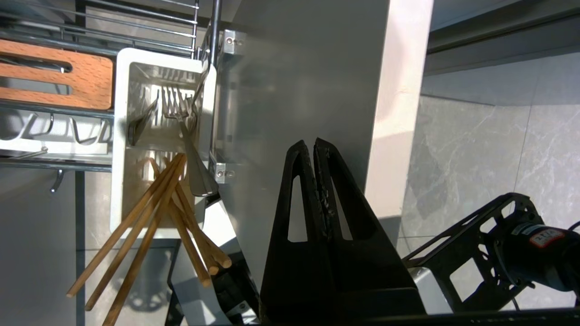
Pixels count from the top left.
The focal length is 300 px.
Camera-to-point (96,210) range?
0.767 m

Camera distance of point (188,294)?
0.630 m

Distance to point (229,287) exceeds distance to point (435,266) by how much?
0.280 m

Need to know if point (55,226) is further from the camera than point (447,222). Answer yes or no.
No

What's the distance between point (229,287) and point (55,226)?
0.399 m

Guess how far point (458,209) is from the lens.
1.071 m

